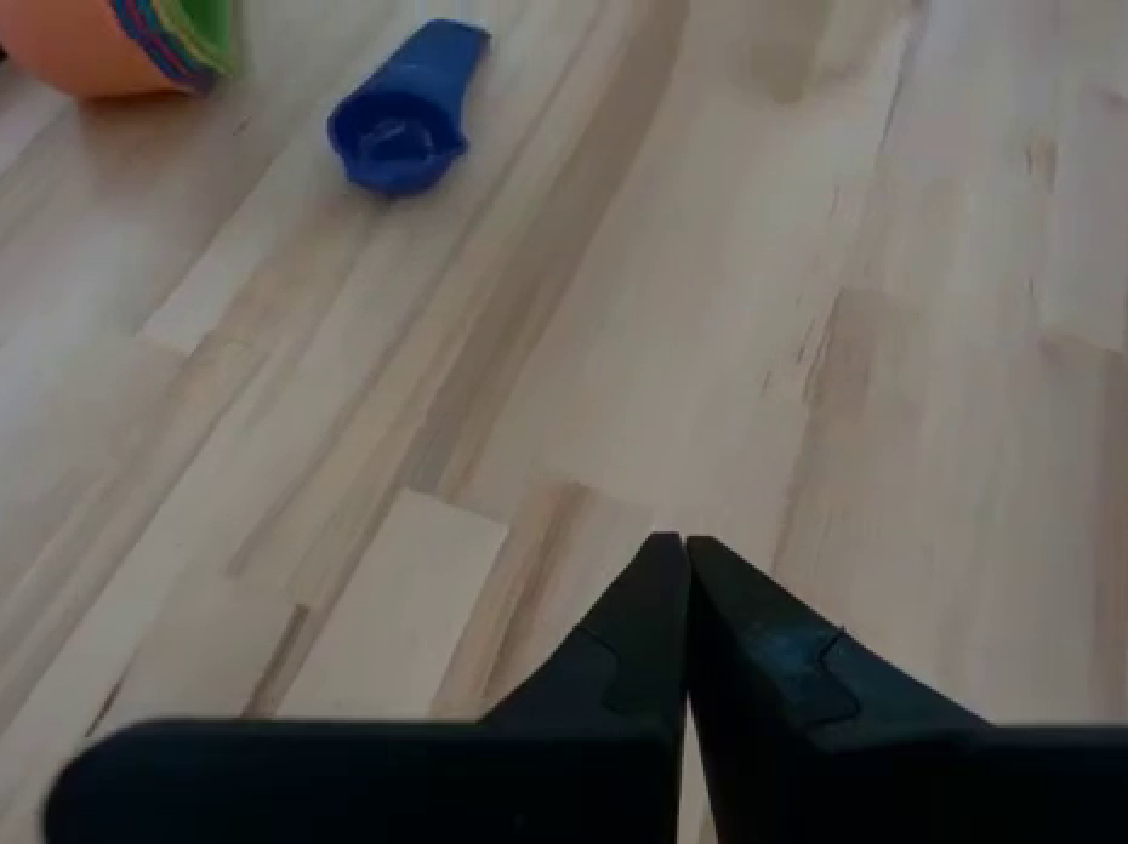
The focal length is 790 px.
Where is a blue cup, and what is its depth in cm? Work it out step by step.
Pixel: (396, 137)
Edge pixels: (383, 69), (463, 154)
Apparent size = √((463 − 383)² + (154 − 69)²) = 117 px
True size ≈ 5.3 cm
Distance from the camera = focal length × true size ÷ apparent size = 790 × 5.3 ÷ 117 = 35.8 cm
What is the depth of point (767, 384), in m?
0.326
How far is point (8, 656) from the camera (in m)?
0.242
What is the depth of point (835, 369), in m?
0.334
